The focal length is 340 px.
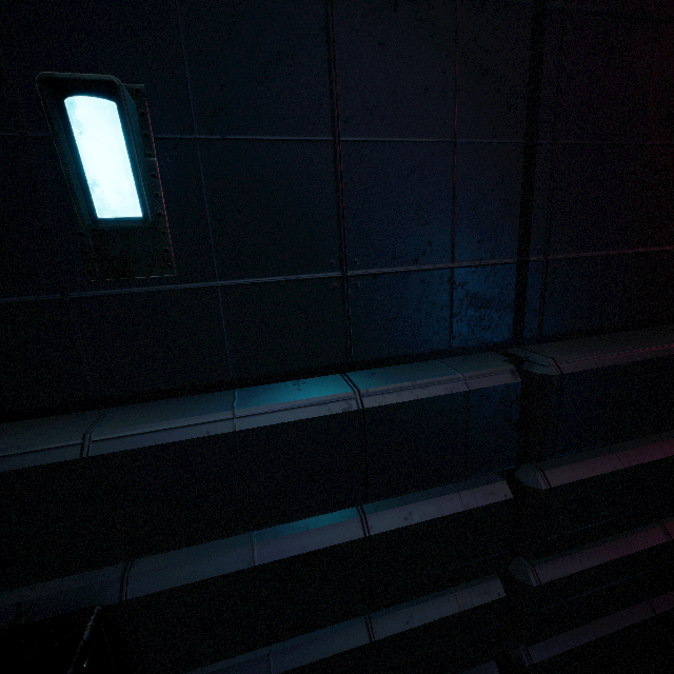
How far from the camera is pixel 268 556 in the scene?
7.10ft

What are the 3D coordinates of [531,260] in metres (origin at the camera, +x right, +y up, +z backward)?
(1.38, 0.54, -2.39)

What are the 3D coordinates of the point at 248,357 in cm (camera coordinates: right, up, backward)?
(-54, -12, -205)

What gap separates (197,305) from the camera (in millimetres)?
1913

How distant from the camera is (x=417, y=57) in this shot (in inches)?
75.4

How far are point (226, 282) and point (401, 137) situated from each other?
4.38ft

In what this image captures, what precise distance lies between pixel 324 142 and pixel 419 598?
3396mm

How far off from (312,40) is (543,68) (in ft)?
4.83

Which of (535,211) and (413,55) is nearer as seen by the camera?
(413,55)

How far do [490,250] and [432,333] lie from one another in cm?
69

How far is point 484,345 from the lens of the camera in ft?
8.89

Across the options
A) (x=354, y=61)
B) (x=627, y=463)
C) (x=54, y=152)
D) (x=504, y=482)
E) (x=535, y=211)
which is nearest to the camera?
(x=54, y=152)

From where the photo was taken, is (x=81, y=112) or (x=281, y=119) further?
(x=281, y=119)

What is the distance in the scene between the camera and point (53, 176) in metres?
1.63

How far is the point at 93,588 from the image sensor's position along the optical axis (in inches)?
77.7

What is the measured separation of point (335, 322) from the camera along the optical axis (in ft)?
7.01

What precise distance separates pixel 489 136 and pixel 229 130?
5.16 ft

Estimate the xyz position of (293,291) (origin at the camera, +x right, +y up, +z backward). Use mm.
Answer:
(-263, 276, -2027)

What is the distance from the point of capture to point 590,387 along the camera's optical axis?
8.23 feet

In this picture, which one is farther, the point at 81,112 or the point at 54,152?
the point at 54,152

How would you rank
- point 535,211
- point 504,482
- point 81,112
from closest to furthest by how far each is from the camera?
point 81,112, point 535,211, point 504,482

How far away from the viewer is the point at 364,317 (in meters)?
2.18

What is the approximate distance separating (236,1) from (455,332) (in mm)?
2208
